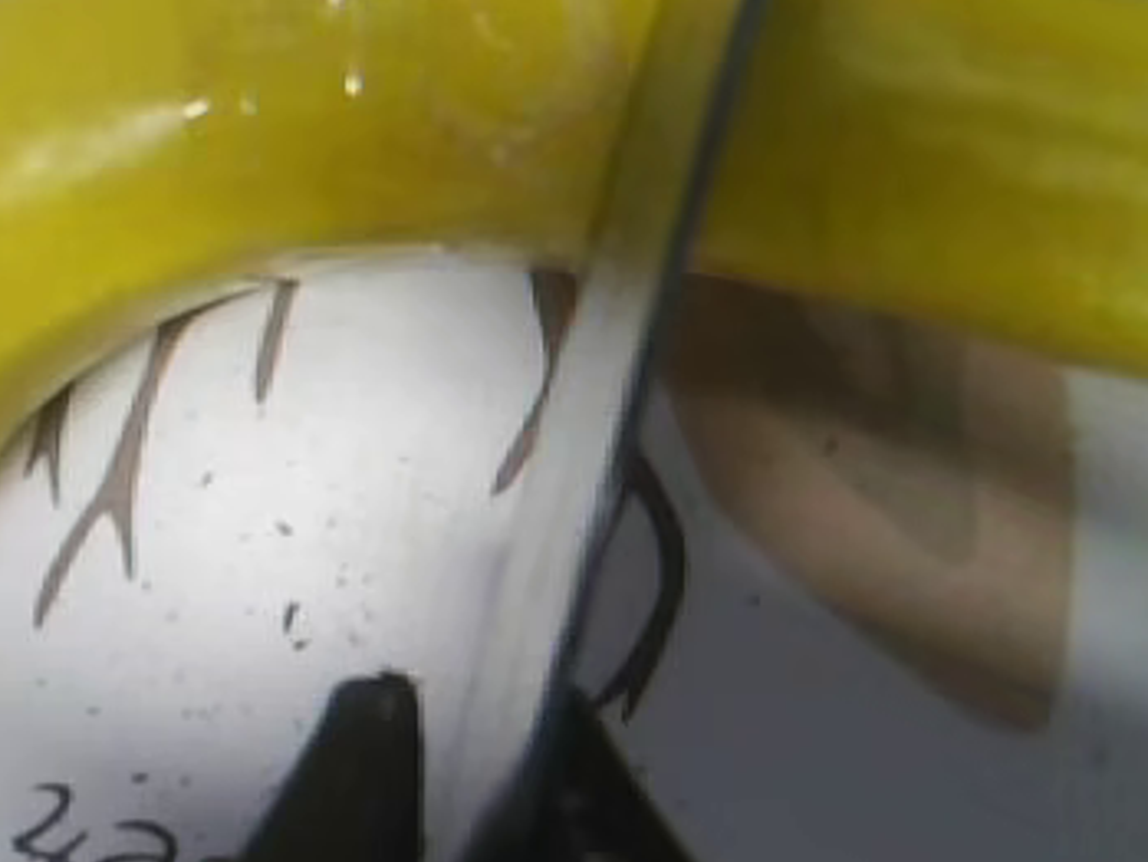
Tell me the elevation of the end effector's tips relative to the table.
0.027 m.
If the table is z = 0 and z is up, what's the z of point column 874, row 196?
0.023 m.
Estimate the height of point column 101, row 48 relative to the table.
0.026 m.
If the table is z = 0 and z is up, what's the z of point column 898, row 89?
0.023 m.
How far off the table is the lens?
0.145 m.
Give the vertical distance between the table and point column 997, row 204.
0.023 m.
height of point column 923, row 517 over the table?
0.000 m.
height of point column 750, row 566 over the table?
0.000 m.
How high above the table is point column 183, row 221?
0.026 m.
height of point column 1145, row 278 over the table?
0.024 m.
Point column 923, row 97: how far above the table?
0.023 m.
